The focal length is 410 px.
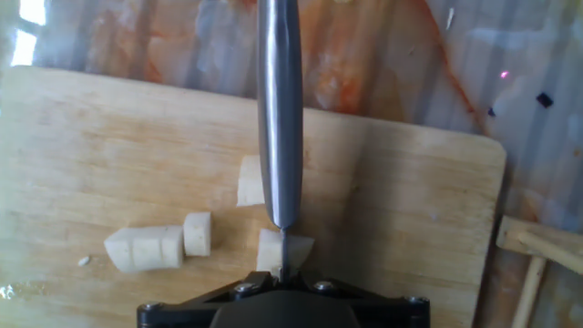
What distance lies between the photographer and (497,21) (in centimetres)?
27.9

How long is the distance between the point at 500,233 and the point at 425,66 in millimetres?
126

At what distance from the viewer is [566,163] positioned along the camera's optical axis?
28.6 centimetres

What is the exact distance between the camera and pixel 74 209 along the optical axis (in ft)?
0.904

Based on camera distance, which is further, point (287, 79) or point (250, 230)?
point (250, 230)

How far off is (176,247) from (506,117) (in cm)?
23.5

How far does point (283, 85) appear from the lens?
15.1 centimetres

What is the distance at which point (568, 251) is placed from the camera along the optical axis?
229mm

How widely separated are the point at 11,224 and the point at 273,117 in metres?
0.228

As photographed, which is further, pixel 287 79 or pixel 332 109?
pixel 332 109

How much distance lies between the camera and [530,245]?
263 millimetres

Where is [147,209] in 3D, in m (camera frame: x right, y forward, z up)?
(-0.098, 0.275, -0.032)

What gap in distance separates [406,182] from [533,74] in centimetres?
11.6

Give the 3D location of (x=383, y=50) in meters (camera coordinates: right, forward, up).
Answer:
(0.061, 0.281, 0.075)

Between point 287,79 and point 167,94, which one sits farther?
point 167,94

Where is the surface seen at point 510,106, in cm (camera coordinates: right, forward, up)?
(14.8, 28.3, 3.7)

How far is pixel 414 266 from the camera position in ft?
0.901

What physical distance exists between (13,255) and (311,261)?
0.661 ft

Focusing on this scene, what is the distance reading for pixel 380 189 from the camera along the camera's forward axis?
271mm

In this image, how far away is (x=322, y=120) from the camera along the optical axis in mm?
268

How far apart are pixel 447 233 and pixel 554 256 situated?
60 mm
